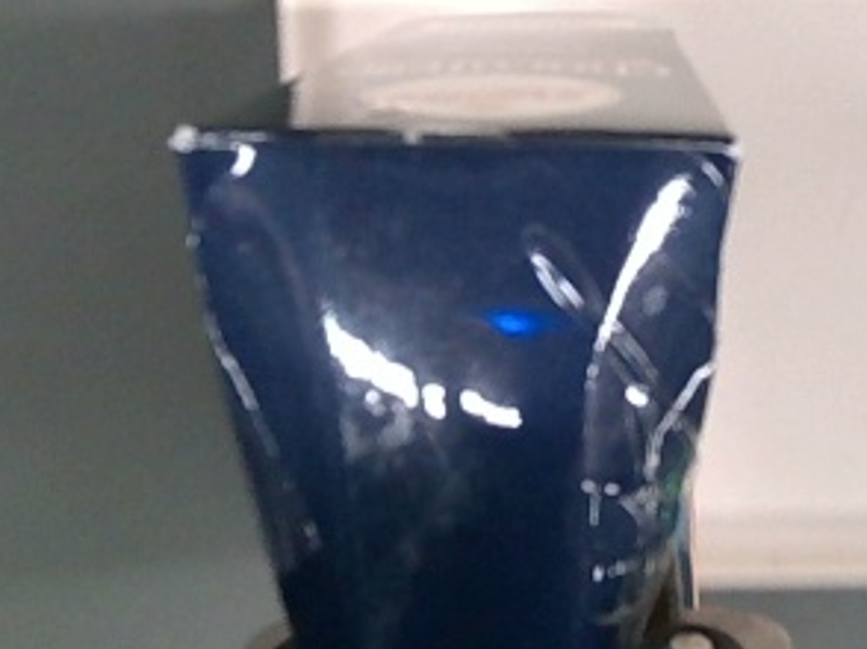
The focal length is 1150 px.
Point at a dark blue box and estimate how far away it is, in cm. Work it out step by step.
Pixel: (458, 461)
Edge pixels: (249, 471), (715, 366)
Span in the image = sqrt((715 - 249)^2 + (471 - 366)^2) = 478 px
Actual span ≈ 3.6 cm
Depth = focal length * actual span / span in the image = 1150 * 3.6 / 478 = 8.7 cm
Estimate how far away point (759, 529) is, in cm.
29.6
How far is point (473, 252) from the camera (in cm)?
8.1
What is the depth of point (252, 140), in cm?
8.0
